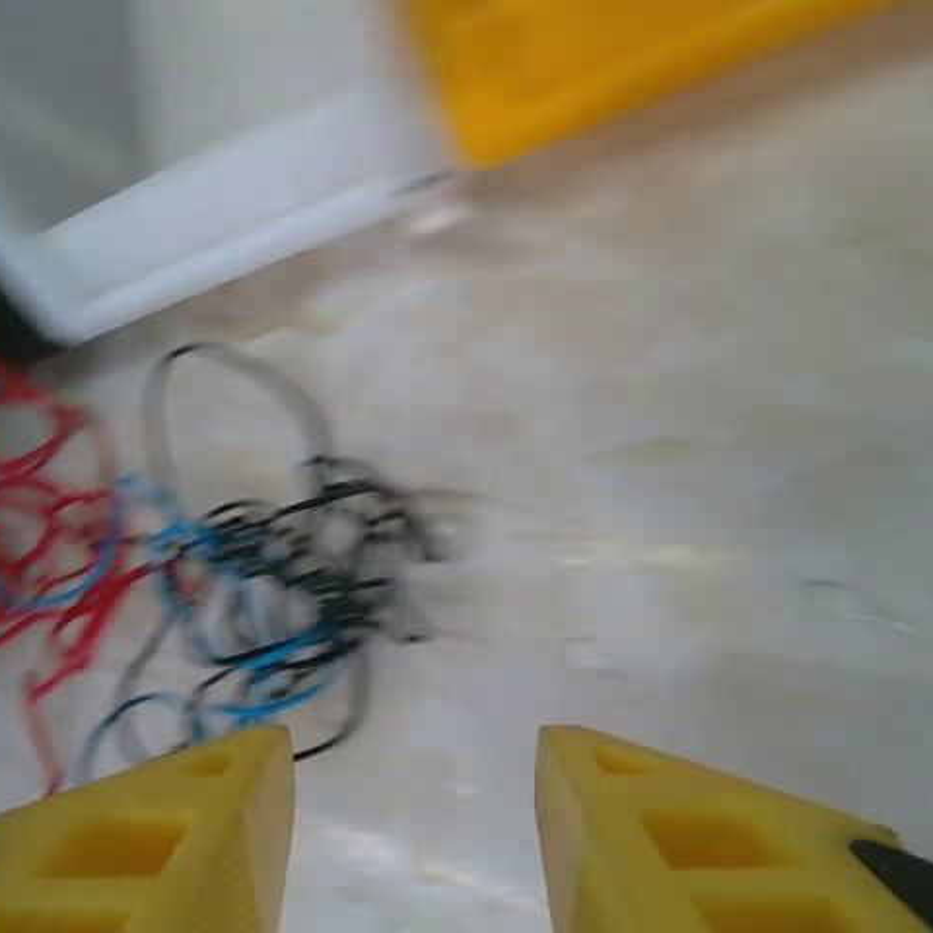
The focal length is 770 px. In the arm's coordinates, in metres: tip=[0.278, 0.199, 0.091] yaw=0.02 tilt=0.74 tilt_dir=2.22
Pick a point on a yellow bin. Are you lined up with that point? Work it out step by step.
Yellow bin: pixel (529, 72)
Where the gripper would land if lowered straight down: (590, 679)
Offset right in the image ≈ 0.002 m
Offset up in the image ≈ 0.117 m
Image right, in the arm's axes = (cos(yaw), sin(yaw)) = (cos(0.02), sin(0.02)) = (1.000, 0.020)
Image up, in the arm's axes = (-sin(yaw), cos(yaw)) = (-0.020, 1.000)
Move = offset right × image right + offset up × image up = 0.002 × (1.000, 0.020) + 0.117 × (-0.020, 1.000) = (0.000, 0.117) m
Target = tip + move = (0.278, 0.199) + (0.000, 0.117) = (0.278, 0.316) m
Distance to move = √(0.000² + 0.117²) = 0.117 m
Lined up (within 0.02 m)? 0.117 ≥ 0.02, so no
